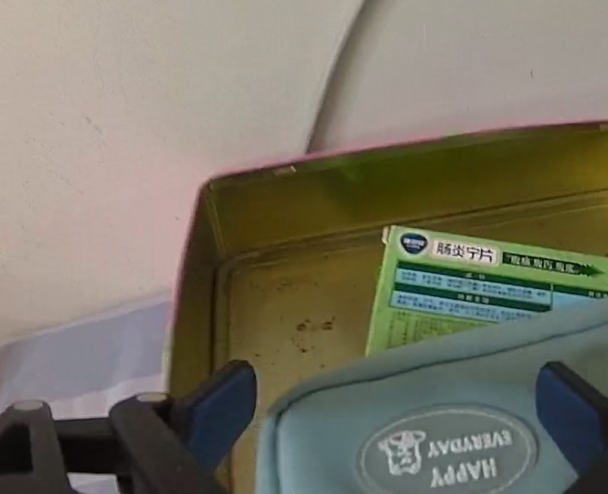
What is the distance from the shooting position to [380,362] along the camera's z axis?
0.554 ft

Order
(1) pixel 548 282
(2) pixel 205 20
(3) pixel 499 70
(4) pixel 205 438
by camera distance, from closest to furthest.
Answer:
(4) pixel 205 438
(1) pixel 548 282
(2) pixel 205 20
(3) pixel 499 70

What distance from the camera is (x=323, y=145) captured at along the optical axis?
12.97 inches

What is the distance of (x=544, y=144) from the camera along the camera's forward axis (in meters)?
0.318

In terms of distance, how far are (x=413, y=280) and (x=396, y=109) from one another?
150 millimetres

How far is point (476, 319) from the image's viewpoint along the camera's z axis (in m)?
0.206

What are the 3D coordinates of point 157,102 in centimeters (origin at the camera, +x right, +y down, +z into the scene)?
(-8.0, -7.6, 28.6)

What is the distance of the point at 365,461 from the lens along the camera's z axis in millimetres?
149

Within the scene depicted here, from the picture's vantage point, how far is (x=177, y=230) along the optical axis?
33.2 cm

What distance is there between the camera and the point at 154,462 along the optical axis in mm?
79

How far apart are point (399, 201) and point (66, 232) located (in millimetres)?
201

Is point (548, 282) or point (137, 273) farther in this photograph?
point (137, 273)

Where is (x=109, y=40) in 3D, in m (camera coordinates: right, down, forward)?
(-0.101, -0.102, 0.259)

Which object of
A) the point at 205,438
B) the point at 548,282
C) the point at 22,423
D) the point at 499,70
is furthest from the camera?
the point at 499,70

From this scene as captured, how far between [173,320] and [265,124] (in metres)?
0.143

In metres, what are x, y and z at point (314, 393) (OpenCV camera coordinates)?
(0.002, 0.044, 0.164)

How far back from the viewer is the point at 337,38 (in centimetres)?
29.4

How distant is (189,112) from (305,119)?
0.067m

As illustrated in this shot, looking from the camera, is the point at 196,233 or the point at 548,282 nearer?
the point at 548,282

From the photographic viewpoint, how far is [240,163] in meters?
0.320

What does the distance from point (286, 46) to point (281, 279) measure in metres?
0.131

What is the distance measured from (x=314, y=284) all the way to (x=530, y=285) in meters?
0.137

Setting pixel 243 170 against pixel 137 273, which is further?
pixel 137 273
